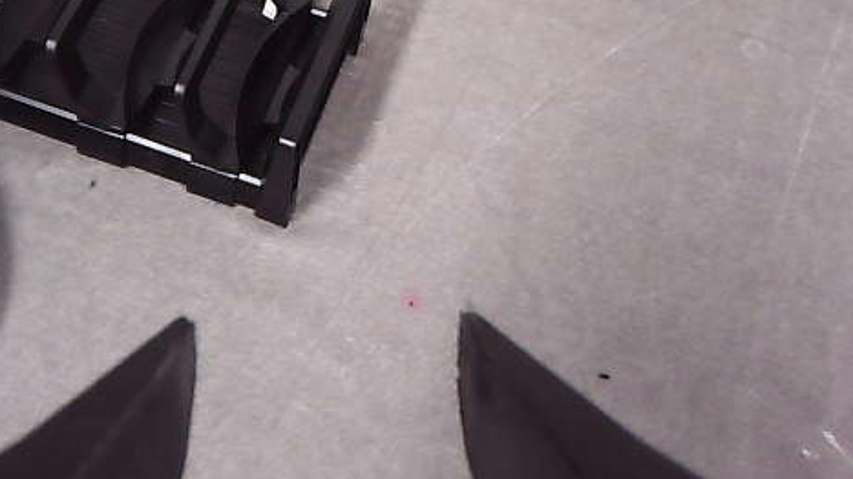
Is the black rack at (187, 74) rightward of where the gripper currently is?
No.
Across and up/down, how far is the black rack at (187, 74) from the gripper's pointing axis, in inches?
Left 2.2 in, down 0.8 in.
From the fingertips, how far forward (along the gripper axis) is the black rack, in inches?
8.5 in.
